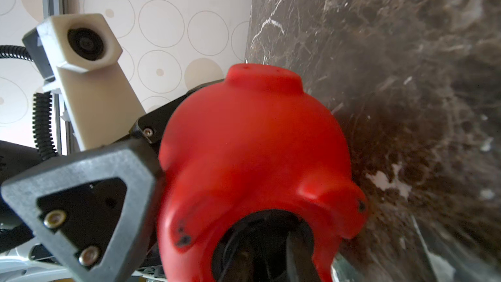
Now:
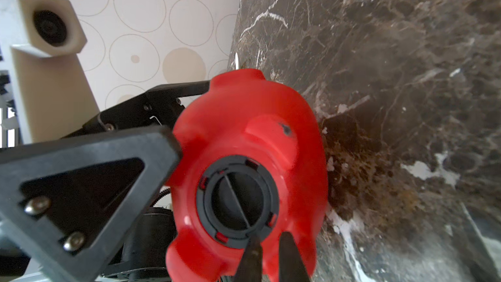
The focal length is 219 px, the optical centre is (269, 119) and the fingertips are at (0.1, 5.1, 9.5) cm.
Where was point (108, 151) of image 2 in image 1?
[93, 169]
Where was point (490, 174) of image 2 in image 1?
[434, 188]
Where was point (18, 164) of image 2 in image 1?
[30, 181]
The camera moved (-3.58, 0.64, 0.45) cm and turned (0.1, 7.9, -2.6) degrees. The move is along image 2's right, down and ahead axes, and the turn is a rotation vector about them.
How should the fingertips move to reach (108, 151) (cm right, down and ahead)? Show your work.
In image 1: (93, 169)
Lens distortion: small
Corrected for the turn = (93, 169) rotated by (-0.1, -7.9, 2.6) degrees = (34, 166)
Parallax in x = 34 − 108 = -74 px
Pixels from centre = 34 − 269 = -235 px
Depth = (focal length × move right − pixels from centre × move ahead) / parallax = (219 × (-3.58) − (-235) × 0.45) / (-74) = (-784.02 − (-105.75)) / (-74) = -678.27 / (-74) = 9.2 cm
Right of the camera = (x − centre x) × depth / focal length = (108 − 269) × 9.2 / 219 = -6.8 cm
Down from the camera = (y − centre y) × depth / focal length = (151 − 119) × 9.2 / 219 = 1.3 cm
Offset = (right, down, depth) − fingertips = (-6.8, 1.3, 9.2) − (0.1, 5.1, 9.5) = (-6.9, -3.8, -0.3) cm
Between the fingers? no
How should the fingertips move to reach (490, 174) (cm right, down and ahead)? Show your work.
In image 1: (434, 188)
Lens distortion: small
Corrected for the turn = (434, 188) rotated by (-0.1, -7.9, 2.6) degrees = (388, 189)
Parallax in x = 388 − 490 = -102 px
Pixels from centre = 388 − 269 = 119 px
Depth = (focal length × move right − pixels from centre × move ahead) / parallax = (219 × (-3.58) − 119 × 0.45) / (-102) = (-784.02 − 53.55) / (-102) = -837.57 / (-102) = 8.2 cm
Right of the camera = (x − centre x) × depth / focal length = (490 − 269) × 8.2 / 219 = 8.3 cm
Down from the camera = (y − centre y) × depth / focal length = (174 − 119) × 8.2 / 219 = 2.1 cm
Offset = (right, down, depth) − fingertips = (8.3, 2.1, 8.2) − (0.1, 5.1, 9.5) = (8.2, -3.0, -1.3) cm
Between the fingers? no
